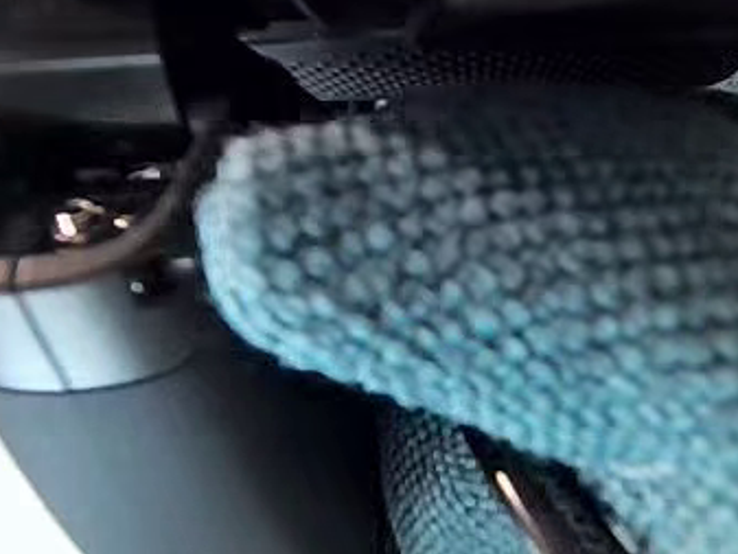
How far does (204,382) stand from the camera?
59 millimetres

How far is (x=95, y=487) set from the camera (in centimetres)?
6.7

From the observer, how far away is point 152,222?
54mm

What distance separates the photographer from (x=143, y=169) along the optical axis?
0.06 m

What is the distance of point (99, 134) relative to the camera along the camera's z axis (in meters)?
0.06

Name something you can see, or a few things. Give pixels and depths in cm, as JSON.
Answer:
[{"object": "bunched teal cloth", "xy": [660, 305], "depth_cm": 4.8}]

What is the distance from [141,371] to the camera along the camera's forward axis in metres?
0.06

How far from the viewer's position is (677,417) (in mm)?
48

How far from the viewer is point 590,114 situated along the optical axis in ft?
0.18

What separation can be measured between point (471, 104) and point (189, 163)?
2.4 centimetres

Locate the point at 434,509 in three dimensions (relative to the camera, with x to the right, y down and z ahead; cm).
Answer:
(0.7, 2.3, 6.6)

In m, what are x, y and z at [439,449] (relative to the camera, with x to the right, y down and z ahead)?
(0.007, 0.017, 0.064)

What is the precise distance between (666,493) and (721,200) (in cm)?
2.4
